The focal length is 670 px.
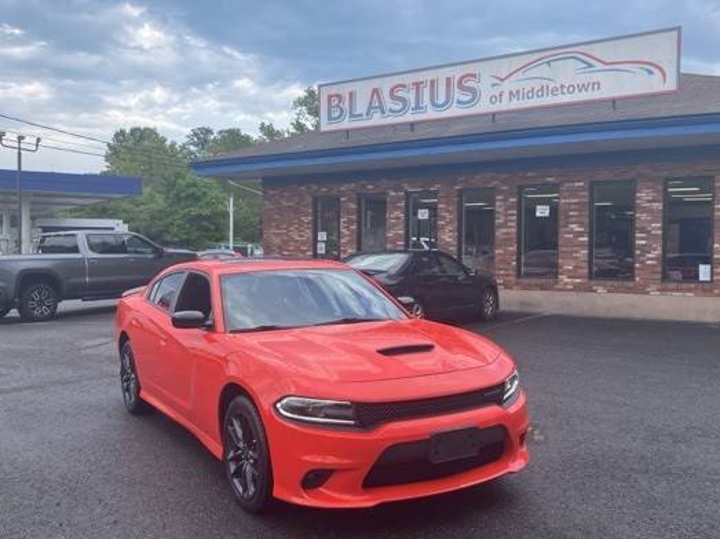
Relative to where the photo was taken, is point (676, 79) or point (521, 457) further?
point (676, 79)

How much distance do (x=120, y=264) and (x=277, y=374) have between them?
39.3 feet

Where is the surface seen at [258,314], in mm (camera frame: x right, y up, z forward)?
(-697, -307, 4596)

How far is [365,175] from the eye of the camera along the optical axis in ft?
55.7

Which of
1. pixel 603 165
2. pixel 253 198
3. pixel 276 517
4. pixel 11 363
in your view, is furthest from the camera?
pixel 253 198

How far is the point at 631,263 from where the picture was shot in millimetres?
13502

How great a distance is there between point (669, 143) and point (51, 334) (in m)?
11.6

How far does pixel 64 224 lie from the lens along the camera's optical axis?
45.7 meters

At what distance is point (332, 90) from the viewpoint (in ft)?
55.1

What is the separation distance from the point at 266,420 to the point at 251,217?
61551mm

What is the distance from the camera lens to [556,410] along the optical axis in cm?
601

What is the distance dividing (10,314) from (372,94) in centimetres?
976

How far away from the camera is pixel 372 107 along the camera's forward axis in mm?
16124

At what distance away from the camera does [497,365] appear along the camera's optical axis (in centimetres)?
394

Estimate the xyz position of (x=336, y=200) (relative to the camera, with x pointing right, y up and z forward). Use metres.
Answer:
(-0.61, 1.83, 17.67)

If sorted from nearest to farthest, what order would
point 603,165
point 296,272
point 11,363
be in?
1. point 296,272
2. point 11,363
3. point 603,165

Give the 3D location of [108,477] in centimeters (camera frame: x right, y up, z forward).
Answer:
(-168, -139, 448)

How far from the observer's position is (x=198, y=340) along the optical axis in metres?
4.60

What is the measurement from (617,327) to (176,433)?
8.57 m

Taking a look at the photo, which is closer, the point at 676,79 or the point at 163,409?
the point at 163,409

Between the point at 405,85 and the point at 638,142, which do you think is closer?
the point at 638,142

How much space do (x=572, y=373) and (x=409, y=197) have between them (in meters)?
9.39

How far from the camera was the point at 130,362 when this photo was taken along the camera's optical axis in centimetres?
620
